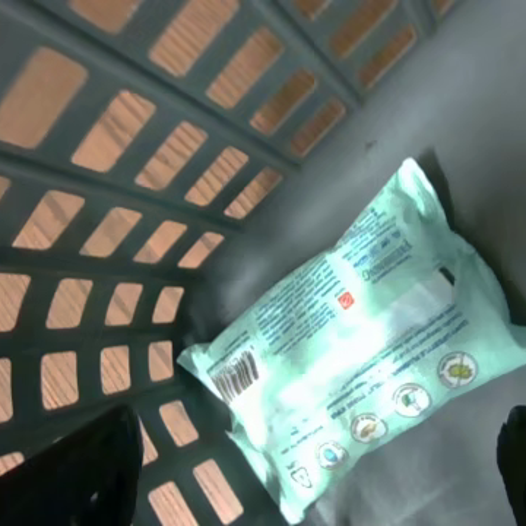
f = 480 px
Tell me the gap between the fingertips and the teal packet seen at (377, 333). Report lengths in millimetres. 72 millimetres
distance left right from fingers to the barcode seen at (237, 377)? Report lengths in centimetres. left by 3.2 centimetres
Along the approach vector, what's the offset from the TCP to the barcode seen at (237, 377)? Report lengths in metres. 0.079 metres
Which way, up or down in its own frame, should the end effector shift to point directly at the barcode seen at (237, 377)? down
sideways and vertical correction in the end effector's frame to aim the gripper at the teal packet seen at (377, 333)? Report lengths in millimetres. right by 21 millimetres and down by 21 millimetres
